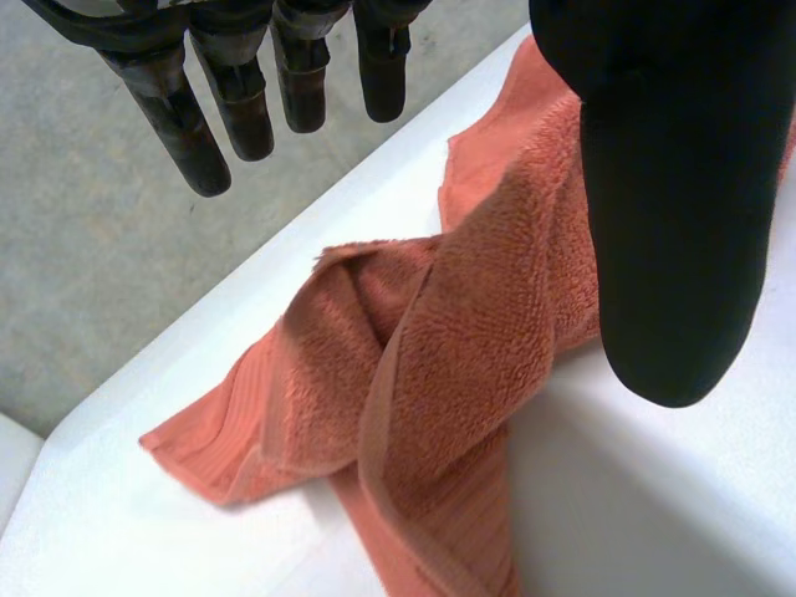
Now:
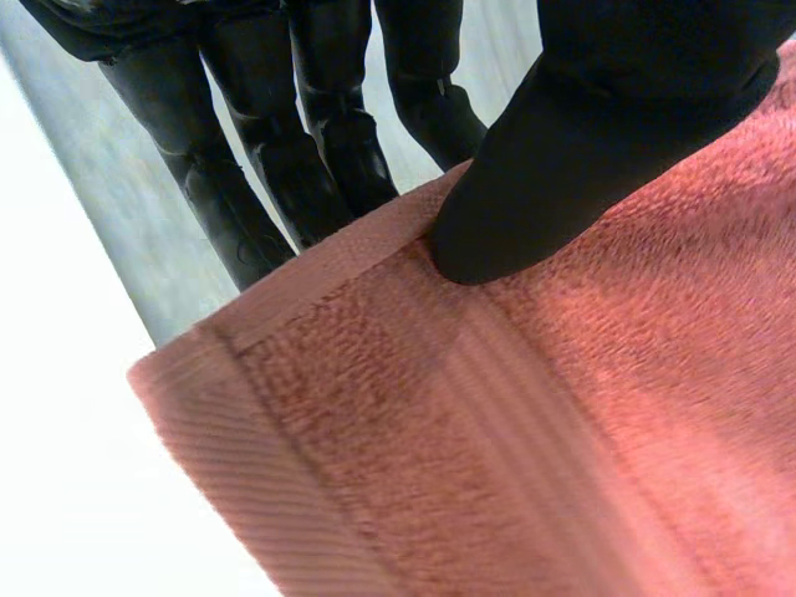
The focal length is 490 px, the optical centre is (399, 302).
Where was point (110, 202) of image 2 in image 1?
out of view
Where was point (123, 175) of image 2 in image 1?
out of view
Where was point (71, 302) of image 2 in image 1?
out of view
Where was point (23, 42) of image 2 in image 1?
out of view
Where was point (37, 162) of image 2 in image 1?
out of view
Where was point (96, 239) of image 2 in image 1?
out of view
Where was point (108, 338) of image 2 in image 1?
out of view
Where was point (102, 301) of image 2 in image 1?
out of view
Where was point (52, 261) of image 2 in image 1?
out of view
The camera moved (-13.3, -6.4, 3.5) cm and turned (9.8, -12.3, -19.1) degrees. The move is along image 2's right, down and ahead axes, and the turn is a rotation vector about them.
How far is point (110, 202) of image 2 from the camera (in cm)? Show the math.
In image 1: out of view, so can't triangulate
Depth: about 61.7 cm
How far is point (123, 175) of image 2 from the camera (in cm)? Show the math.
In image 1: out of view, so can't triangulate
Depth: about 61.3 cm
